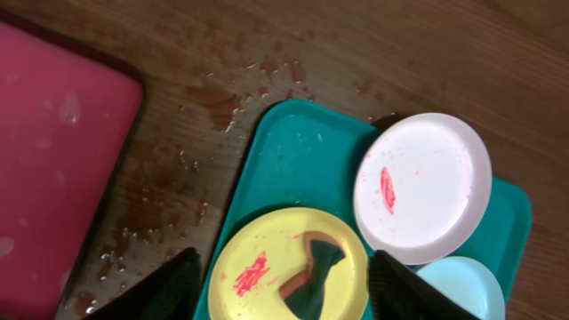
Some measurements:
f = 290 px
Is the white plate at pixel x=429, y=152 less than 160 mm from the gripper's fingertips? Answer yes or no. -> No.
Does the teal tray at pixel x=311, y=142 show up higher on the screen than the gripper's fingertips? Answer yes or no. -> Yes.
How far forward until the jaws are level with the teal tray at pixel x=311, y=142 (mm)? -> 241 mm.
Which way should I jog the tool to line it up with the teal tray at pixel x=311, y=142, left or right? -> Right.
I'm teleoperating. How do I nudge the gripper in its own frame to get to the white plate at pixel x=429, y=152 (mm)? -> Right 179 mm, down 75 mm, forward 254 mm.
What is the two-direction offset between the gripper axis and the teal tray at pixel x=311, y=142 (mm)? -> Right 31 mm, down 57 mm.
